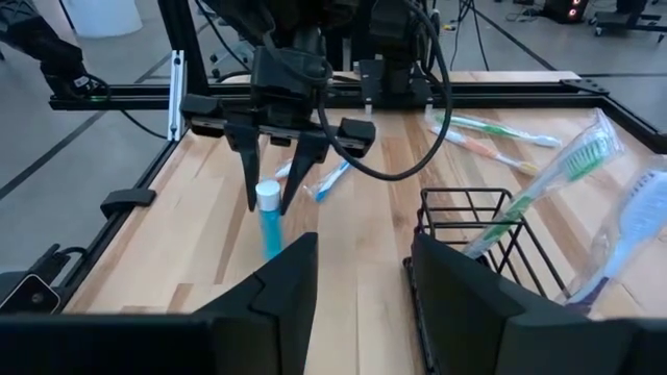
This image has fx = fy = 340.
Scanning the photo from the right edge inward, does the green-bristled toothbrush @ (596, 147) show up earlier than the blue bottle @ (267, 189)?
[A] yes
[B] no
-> [A] yes
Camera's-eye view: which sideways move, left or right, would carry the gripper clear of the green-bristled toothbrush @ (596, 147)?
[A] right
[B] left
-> [B] left
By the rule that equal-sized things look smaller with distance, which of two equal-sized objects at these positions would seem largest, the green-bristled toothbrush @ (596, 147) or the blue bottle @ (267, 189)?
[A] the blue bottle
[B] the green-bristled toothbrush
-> [B] the green-bristled toothbrush
